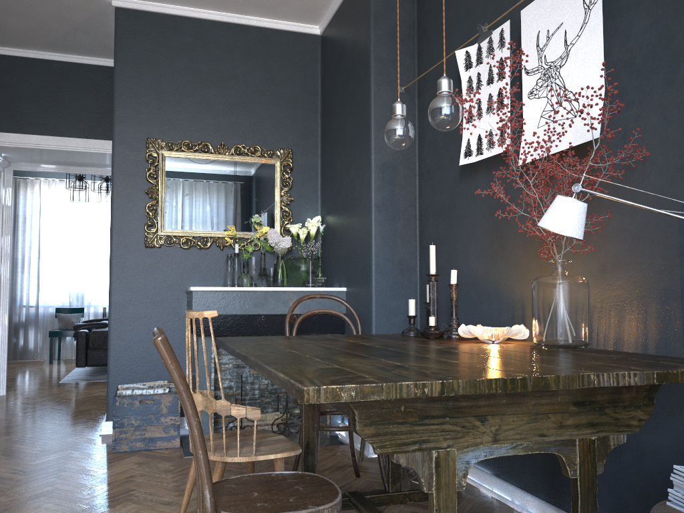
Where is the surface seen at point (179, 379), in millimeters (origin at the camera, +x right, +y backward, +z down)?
(-358, -1305, 249)

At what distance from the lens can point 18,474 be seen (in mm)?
3027

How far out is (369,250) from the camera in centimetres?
350

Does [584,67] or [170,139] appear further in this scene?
[170,139]

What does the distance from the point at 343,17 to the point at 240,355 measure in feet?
9.81

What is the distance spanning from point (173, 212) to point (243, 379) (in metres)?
1.28

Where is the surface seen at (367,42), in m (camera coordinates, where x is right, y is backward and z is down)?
(0.15, -3.60, -1.36)

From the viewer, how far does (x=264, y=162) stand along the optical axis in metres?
4.39

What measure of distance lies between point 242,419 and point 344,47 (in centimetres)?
259

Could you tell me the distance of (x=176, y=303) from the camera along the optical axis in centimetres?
416

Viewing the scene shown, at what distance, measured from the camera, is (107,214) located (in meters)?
9.79

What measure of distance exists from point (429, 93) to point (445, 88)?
163cm

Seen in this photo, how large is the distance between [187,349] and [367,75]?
219 cm

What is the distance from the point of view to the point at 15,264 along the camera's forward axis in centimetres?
897

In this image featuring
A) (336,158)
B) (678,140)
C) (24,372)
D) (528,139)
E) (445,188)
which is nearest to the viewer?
(678,140)

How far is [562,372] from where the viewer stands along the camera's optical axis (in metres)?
1.29

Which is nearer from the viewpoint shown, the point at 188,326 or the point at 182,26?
the point at 188,326

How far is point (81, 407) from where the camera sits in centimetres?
497

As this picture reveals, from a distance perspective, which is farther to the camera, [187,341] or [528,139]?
[528,139]

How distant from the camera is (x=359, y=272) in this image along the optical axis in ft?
12.0

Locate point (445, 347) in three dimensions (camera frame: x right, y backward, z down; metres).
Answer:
(0.35, -1.98, 0.27)

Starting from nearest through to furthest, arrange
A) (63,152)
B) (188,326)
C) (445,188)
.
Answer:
(188,326)
(445,188)
(63,152)

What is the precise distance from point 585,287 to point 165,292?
303 centimetres
